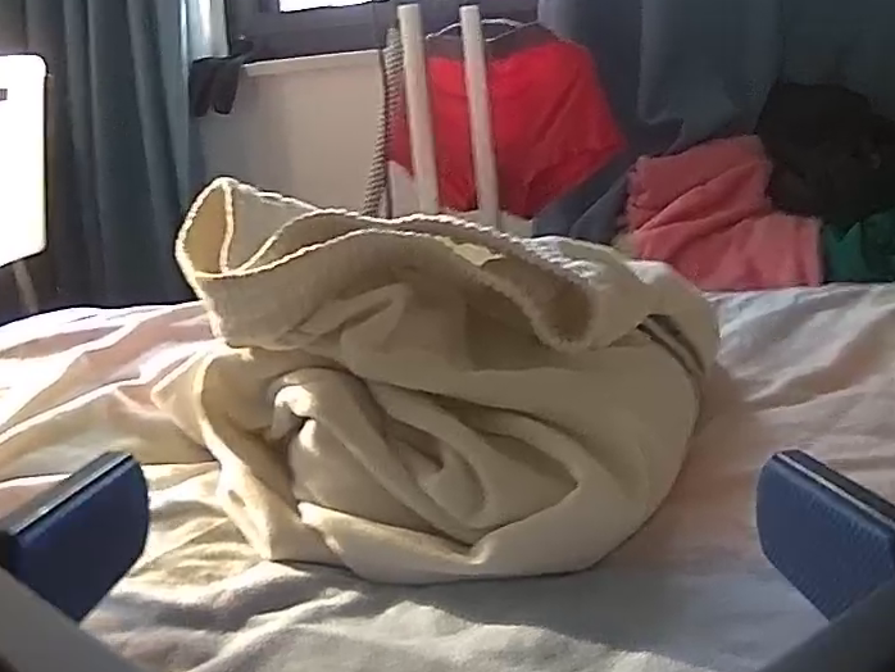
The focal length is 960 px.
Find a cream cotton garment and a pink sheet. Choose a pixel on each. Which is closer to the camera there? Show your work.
Cream cotton garment: at (435, 398), depth ≈ 50.7 cm
Pink sheet: at (698, 212), depth ≈ 149.5 cm
Comparison: 50.7 < 149.5
Answer: cream cotton garment
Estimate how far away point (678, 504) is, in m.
0.488
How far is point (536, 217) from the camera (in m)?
1.622
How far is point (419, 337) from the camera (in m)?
0.531
